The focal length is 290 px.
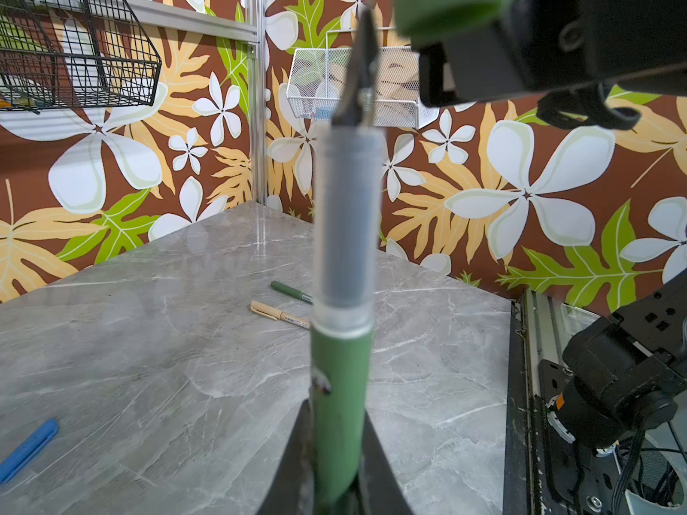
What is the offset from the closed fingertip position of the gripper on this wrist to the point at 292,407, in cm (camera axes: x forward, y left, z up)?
(26.3, 6.0, -12.5)

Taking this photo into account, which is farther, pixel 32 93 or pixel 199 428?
pixel 32 93

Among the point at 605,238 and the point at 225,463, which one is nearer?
the point at 225,463

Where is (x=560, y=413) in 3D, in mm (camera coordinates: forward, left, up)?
(370, -266, -180)

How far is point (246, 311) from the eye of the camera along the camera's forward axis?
47.7 cm

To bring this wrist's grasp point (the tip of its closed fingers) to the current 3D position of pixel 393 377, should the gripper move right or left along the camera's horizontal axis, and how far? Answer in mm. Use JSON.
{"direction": "right", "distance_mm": 74}

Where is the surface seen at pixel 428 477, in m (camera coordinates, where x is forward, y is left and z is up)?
(0.320, -0.091, -0.223)

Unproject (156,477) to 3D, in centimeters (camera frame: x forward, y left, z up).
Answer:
(28.0, 18.6, -20.5)

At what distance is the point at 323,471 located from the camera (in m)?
0.063

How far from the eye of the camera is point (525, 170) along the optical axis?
55.2 centimetres

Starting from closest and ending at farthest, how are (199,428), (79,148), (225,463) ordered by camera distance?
(225,463) < (199,428) < (79,148)

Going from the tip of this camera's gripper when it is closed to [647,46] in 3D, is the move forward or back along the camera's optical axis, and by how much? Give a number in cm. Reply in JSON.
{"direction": "back", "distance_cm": 3.6}

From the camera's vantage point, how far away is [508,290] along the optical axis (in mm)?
663

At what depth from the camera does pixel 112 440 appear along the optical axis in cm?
29.9

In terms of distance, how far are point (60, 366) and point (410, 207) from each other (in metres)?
0.660

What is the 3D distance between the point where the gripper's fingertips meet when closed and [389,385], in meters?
0.337

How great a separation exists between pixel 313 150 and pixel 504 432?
0.658 meters

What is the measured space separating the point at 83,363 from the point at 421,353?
47.1 cm

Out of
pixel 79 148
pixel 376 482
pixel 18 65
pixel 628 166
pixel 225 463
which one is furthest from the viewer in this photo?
pixel 628 166

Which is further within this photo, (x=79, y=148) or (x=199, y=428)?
(x=79, y=148)

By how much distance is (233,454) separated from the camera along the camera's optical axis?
0.307 m

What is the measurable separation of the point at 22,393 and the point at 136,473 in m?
0.181

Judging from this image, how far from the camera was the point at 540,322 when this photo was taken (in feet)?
1.846

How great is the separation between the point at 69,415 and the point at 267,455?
22.7cm

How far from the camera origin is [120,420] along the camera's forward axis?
0.316m

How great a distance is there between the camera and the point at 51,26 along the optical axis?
14.78 inches

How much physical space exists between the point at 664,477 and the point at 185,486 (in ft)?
1.741
